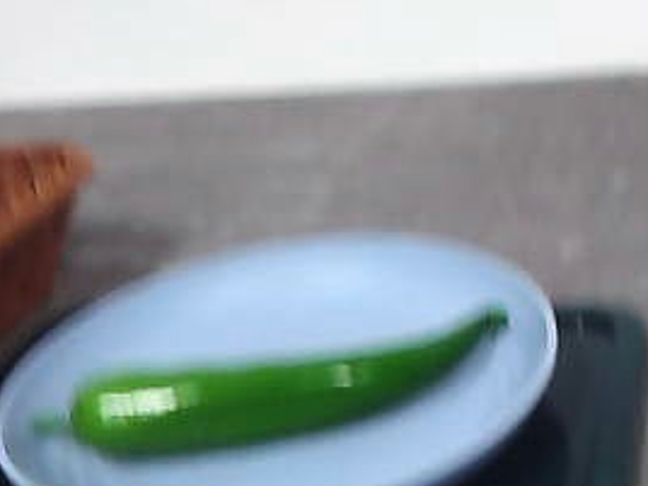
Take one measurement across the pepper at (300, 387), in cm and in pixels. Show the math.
True span ~ 14.8 cm
Edge pixels: (51, 432), (460, 359)
Span in pixels = sqrt((460 - 51)**2 + (432 - 359)**2) = 415 px
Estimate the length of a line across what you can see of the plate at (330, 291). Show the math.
True span ~ 18.9 cm
Edge pixels: (2, 463), (555, 325)
Span in pixels = sqrt((555 - 2)**2 + (463 - 325)**2) = 570 px
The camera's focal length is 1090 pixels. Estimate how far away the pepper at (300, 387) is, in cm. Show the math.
Distance = focal length * true span / span in pixels = 1090 * 14.8 / 415 = 38.9 cm
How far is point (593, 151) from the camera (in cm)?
59.9
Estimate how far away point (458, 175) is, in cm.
59.3
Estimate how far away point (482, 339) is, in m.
0.411
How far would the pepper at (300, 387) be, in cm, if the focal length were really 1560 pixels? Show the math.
Distance = focal length * true span / span in pixels = 1560 * 14.8 / 415 = 55.6 cm
